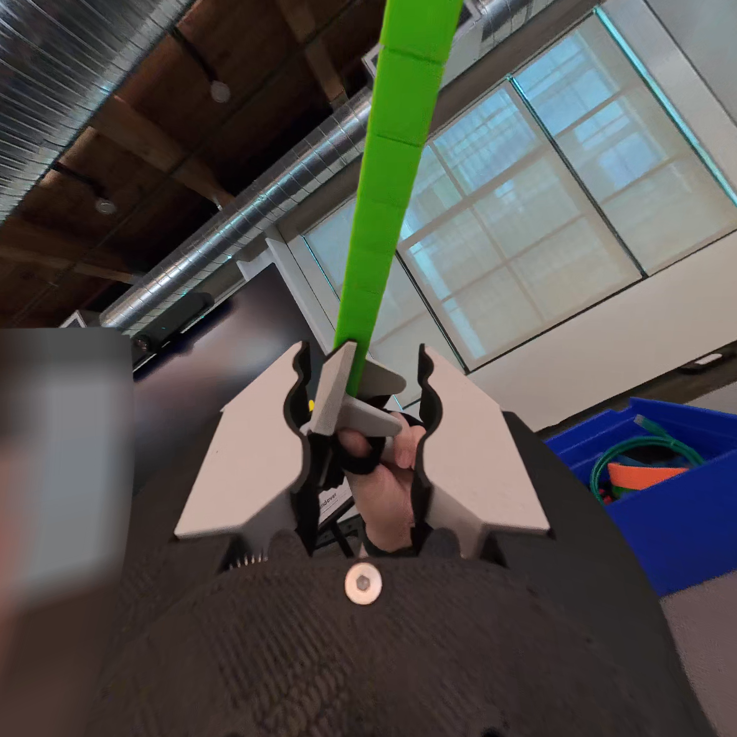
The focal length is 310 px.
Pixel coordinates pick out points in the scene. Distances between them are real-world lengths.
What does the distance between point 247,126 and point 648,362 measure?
3710mm

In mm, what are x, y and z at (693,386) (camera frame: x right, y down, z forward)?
(2210, 124, 2106)

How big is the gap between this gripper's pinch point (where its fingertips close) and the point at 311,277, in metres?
3.152

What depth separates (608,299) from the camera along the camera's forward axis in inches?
97.73

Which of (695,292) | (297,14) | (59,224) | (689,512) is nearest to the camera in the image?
(689,512)

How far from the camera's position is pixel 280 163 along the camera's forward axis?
2.330 metres

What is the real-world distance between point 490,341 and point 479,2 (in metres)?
2.244

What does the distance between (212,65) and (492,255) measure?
2.472 meters

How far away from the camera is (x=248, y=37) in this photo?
2.026 meters

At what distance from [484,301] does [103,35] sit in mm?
2694

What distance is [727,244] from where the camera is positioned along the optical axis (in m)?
2.266

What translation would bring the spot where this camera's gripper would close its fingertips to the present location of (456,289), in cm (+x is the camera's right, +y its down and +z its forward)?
(81.5, -71.2, 268.9)

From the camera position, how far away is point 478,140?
2.728 metres

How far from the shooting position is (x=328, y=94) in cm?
231.5

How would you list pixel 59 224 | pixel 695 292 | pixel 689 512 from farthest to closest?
pixel 59 224
pixel 695 292
pixel 689 512

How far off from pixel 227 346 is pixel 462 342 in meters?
2.009

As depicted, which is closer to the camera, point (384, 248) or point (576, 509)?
point (576, 509)

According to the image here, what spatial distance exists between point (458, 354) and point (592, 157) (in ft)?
6.220

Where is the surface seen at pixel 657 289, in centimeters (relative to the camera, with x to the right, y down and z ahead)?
(223.6, -61.1, 239.3)

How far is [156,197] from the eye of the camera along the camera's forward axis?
105.32 inches

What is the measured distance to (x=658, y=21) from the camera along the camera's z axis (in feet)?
7.531

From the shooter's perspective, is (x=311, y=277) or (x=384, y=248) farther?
(x=311, y=277)

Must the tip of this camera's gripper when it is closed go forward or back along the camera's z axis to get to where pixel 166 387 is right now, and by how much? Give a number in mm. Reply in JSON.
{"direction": "forward", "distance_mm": 1647}

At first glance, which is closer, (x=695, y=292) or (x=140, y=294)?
(x=695, y=292)

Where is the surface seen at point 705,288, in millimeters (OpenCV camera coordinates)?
(2520, -602, 2313)

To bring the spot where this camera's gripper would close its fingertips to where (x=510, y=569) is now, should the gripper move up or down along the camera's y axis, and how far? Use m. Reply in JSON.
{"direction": "down", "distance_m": 0.049}

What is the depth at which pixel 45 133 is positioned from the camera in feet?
4.457
